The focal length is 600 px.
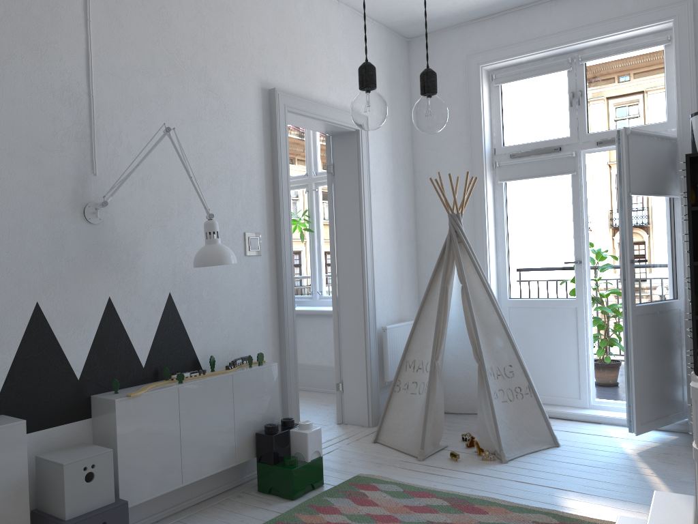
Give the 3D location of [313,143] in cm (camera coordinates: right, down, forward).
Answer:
(-34, -120, 588)

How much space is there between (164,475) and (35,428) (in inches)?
22.5

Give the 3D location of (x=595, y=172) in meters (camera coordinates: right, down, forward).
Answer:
(10.30, -3.93, 25.26)

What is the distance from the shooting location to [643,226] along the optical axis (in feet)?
11.9

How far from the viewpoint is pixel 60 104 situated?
8.16ft

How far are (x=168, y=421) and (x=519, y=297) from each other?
9.24 ft

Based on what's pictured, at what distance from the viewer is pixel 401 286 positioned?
466 centimetres

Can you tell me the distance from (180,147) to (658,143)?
2834 mm

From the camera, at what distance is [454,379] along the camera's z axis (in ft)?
14.3

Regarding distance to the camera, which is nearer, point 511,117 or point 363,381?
point 363,381

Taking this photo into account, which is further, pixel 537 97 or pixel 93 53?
pixel 537 97

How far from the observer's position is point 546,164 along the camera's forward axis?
435cm

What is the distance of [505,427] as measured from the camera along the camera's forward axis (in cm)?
351

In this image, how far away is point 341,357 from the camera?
14.2ft

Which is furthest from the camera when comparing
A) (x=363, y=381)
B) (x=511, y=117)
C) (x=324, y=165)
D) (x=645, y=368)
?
(x=324, y=165)

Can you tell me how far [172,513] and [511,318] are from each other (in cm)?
278

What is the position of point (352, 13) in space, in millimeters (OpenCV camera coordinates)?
(21, -1766, 4224)

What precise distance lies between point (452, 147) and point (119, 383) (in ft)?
10.1

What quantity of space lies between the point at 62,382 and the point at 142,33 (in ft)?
5.29

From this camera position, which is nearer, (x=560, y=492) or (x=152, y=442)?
(x=152, y=442)

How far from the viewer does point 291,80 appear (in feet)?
12.1

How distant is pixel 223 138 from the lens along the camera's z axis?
10.5 ft

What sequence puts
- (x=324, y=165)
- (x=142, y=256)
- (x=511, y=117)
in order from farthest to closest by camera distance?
(x=324, y=165) → (x=511, y=117) → (x=142, y=256)
